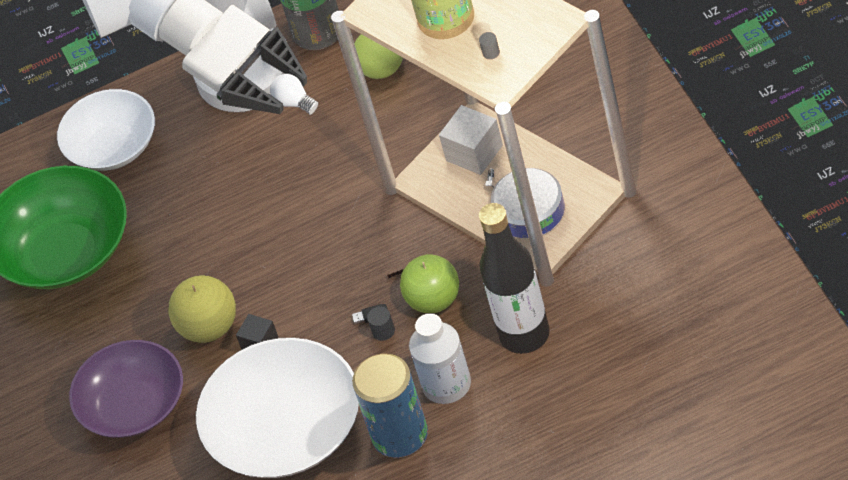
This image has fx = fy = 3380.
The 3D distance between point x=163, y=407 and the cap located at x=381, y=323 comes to 0.9 ft.
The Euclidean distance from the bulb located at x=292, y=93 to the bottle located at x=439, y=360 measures 1.2 ft.
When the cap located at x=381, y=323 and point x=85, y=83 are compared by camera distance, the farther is point x=85, y=83.
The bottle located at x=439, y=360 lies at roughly 12.6 ft from the camera.
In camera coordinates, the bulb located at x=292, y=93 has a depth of 12.2 ft.
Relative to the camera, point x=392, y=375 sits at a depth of 12.4 ft.
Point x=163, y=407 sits 13.0 ft from the camera.
